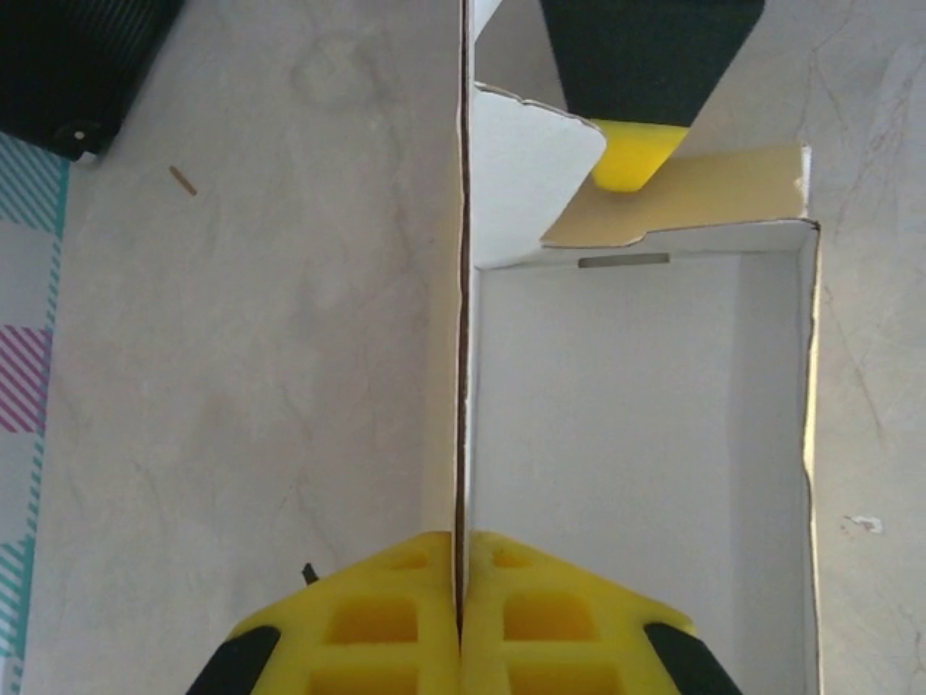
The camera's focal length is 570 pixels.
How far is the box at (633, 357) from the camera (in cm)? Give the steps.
Physical span ~ 17.2 cm
Opposite edges: (430, 357), (815, 357)
Span in the image = 815 - 430 = 385 px
Distance from the camera = focal length * physical span / span in the image = 570 * 17.2 / 385 = 25.5 cm
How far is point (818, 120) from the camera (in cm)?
23.0
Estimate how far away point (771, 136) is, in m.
0.237
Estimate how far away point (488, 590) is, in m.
0.071
